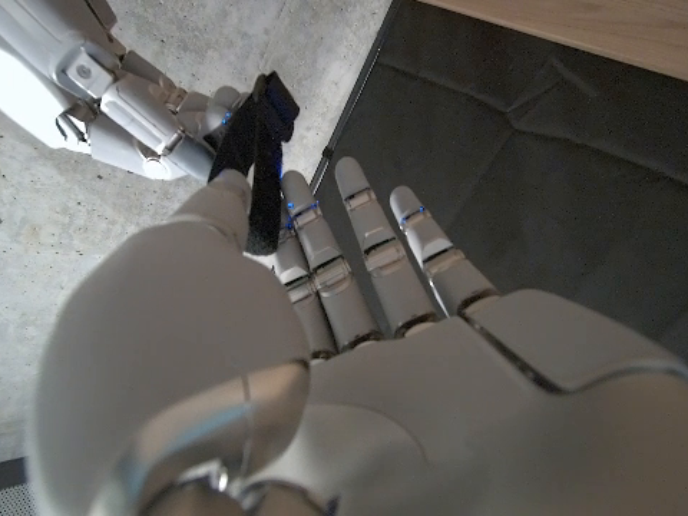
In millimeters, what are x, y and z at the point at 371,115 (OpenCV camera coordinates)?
(60, -294, 731)

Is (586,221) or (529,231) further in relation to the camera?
(529,231)

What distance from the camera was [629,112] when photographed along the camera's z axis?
16.44 inches

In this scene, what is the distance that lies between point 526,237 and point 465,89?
269mm

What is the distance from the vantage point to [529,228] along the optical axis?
48.0cm

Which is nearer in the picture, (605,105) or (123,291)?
(123,291)

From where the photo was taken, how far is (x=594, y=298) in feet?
1.37

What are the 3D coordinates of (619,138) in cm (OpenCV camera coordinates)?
(34.3, -13.7, 42.2)

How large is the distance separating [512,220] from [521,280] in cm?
8.5

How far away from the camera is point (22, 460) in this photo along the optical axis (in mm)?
941

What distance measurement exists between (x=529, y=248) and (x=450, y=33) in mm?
398

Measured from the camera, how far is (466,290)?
11.1 cm

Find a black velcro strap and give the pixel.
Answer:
(255,144)

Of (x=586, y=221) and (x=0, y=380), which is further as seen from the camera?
(x=0, y=380)

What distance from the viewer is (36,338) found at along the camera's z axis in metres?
0.76

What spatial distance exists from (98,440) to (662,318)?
511mm

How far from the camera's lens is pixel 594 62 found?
449 millimetres

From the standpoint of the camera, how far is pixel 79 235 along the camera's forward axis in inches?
26.92
